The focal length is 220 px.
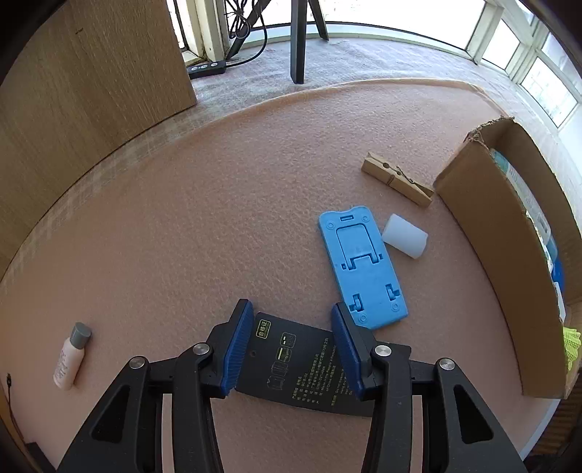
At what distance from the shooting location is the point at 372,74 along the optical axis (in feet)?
0.71

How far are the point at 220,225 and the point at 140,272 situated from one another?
2.71 inches

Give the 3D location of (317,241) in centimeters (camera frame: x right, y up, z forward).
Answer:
(1.6, 0.4, 14.0)

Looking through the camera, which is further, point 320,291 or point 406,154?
point 406,154

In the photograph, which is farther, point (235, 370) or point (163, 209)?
point (163, 209)

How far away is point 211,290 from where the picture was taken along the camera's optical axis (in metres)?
0.13

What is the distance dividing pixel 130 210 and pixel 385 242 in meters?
0.20

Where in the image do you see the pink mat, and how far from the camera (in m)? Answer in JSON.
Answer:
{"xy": [218, 218], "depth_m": 0.144}

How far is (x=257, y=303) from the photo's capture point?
128 mm

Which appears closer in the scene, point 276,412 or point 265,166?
point 276,412

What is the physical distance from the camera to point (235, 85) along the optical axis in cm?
20.0

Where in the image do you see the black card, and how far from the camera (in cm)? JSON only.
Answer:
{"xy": [291, 368], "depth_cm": 11.4}

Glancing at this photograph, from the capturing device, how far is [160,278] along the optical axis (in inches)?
5.14

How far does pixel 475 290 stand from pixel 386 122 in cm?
17.2

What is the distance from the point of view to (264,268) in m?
0.13

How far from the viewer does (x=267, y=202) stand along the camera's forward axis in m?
0.15

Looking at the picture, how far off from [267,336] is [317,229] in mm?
73

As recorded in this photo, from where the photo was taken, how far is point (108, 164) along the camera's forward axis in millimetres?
166

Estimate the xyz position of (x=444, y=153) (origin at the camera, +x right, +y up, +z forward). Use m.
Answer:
(0.152, 0.095, 0.172)

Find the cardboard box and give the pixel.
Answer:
(484,204)
